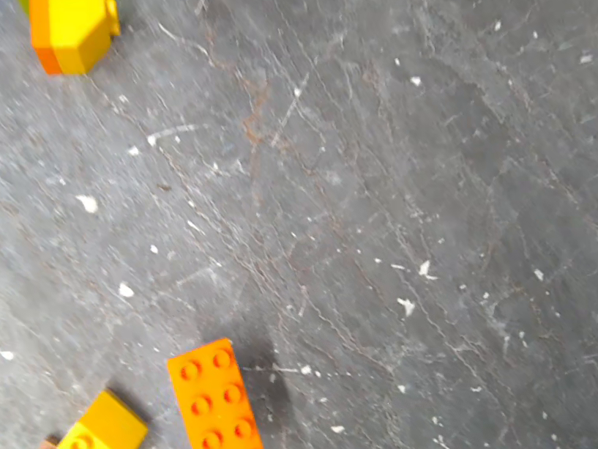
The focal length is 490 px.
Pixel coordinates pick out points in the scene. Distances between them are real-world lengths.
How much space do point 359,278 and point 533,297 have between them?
0.114 m

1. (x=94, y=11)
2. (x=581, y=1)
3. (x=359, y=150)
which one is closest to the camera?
(x=94, y=11)

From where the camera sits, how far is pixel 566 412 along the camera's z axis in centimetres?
32.8

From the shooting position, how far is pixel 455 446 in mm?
305

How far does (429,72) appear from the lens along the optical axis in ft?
1.110

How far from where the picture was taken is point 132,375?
261 mm

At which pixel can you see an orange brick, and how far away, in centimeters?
(217, 418), 22.6 centimeters

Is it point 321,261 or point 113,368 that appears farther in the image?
point 321,261

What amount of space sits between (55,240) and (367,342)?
0.622ft

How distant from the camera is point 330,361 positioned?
292mm

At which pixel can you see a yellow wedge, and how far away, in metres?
(102, 437), 0.226 metres

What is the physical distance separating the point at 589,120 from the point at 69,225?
0.339 metres

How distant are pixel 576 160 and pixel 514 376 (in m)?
0.139

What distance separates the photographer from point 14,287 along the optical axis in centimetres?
25.1

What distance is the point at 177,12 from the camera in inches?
11.79

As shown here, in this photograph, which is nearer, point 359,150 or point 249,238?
point 249,238

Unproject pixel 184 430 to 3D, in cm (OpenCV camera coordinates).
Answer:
(-6.6, 10.9, 26.5)

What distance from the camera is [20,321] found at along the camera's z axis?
9.80 inches

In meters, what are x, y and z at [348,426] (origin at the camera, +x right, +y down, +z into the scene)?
(0.027, 0.112, 0.289)
